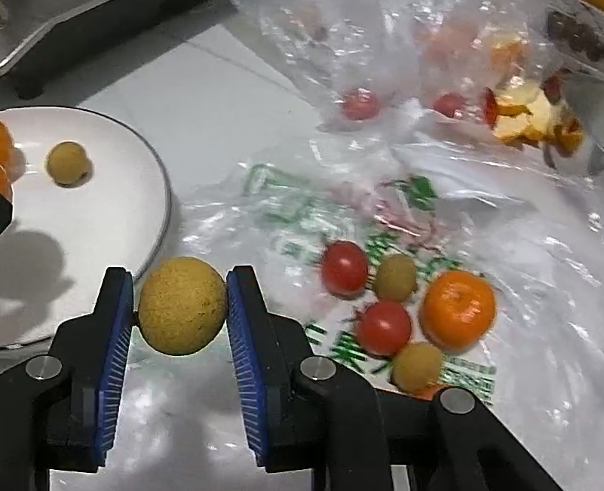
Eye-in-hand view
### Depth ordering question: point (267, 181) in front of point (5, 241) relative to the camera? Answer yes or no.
no

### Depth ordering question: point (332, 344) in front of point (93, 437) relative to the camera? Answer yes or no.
no

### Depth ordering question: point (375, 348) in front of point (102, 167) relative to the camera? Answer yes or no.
yes

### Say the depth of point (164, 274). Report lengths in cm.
11.5

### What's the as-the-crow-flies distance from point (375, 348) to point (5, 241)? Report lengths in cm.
20.3

